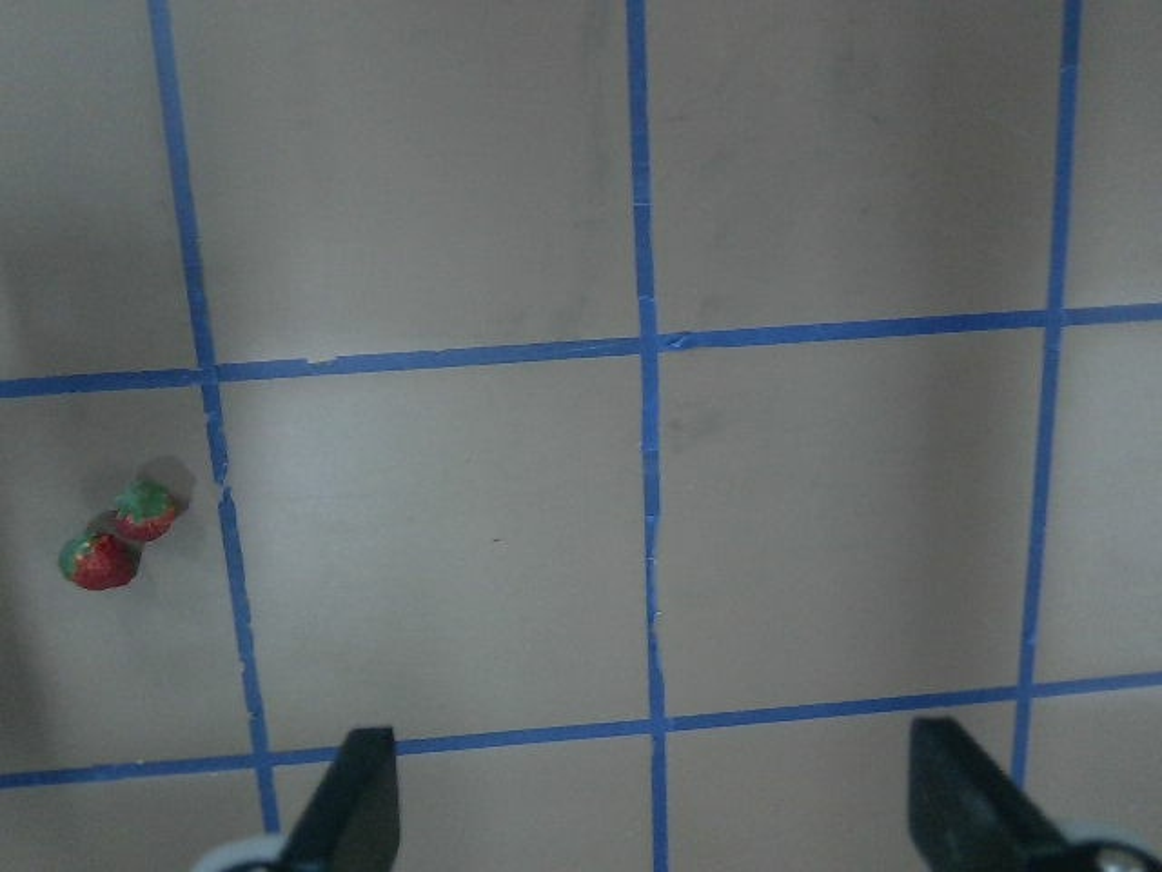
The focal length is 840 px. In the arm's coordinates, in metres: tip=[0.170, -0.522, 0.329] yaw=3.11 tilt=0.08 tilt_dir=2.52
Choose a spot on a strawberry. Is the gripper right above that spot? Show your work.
Strawberry: at (98, 562)
Going straight down, the gripper lands at: (571, 454)
Gap right in the picture ≈ -0.258 m
Gap up in the picture ≈ -0.045 m
Picture right, in the arm's axes = (cos(yaw), sin(yaw)) = (cos(3.11), sin(3.11)) = (-1.000, 0.032)
Picture up, in the arm's axes = (-sin(yaw), cos(yaw)) = (-0.032, -1.000)
Move = gap right · picture right + gap up · picture up = -0.258 · (-1.000, 0.032) + (-0.045) · (-0.032, -1.000) = (0.259, 0.037) m
Goal = tip + move = (0.170, -0.522) + (0.259, 0.037) = (0.429, -0.485) m
Distance to move = √(0.259² + 0.037²) = 0.262 m
Lined up (within 0.02 m)? 0.262 ≥ 0.02, so no
